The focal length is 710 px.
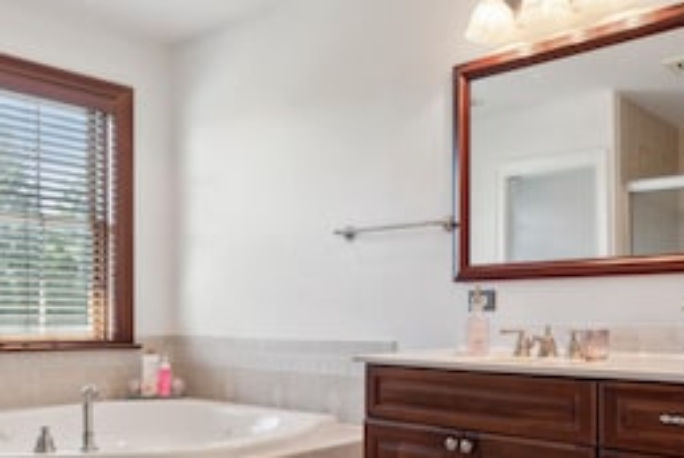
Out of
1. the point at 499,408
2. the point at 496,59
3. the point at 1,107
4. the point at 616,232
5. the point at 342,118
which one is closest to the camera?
the point at 499,408

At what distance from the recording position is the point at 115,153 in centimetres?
401

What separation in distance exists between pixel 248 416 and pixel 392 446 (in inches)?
52.4

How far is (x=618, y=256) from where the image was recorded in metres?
2.09

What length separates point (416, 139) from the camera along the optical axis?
9.36 ft

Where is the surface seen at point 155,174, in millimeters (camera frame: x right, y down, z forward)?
(-902, -244, 4107)

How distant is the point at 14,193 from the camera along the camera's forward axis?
375 centimetres

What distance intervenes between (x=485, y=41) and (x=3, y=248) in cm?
243

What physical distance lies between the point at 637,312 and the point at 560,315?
0.94 feet

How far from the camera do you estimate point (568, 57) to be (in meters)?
2.34

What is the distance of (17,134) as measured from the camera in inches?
149

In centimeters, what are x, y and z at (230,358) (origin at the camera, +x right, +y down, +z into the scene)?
(-51, 65, 363)

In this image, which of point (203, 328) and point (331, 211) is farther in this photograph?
point (203, 328)

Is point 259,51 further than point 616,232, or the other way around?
point 259,51

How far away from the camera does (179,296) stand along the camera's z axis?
13.2ft

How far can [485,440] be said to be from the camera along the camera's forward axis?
5.86 feet

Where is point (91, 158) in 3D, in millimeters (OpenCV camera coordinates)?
(-1158, -303, 3972)

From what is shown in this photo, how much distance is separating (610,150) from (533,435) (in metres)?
1.00

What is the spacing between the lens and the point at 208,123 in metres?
3.92

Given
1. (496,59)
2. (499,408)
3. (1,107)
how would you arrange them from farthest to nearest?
1. (1,107)
2. (496,59)
3. (499,408)

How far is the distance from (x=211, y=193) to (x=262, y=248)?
507 mm

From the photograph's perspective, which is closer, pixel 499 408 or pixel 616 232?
pixel 499 408

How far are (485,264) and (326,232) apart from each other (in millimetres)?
902
